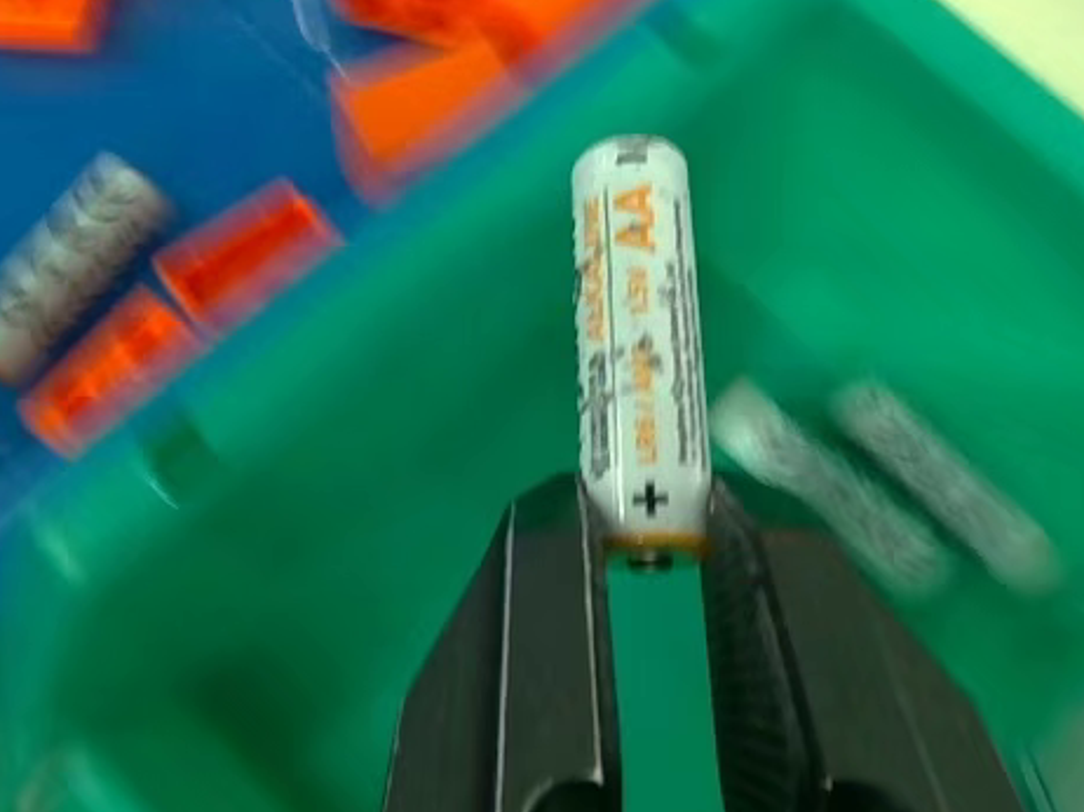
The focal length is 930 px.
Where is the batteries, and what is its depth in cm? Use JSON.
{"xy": [838, 489], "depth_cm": 16.7}
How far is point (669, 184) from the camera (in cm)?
10.7
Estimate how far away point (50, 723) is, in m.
0.115
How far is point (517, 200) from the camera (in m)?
0.119
